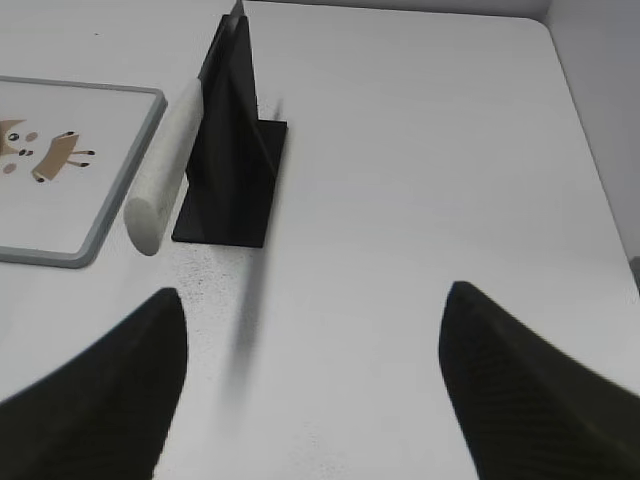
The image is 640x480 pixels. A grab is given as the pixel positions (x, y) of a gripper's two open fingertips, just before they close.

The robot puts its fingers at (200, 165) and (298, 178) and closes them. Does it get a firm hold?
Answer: No

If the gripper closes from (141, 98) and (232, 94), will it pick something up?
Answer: No

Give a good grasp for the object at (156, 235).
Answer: [[132, 157], [231, 159]]

